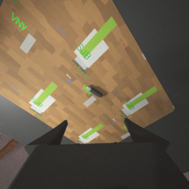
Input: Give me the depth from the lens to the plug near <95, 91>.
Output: Around 22.5 centimeters
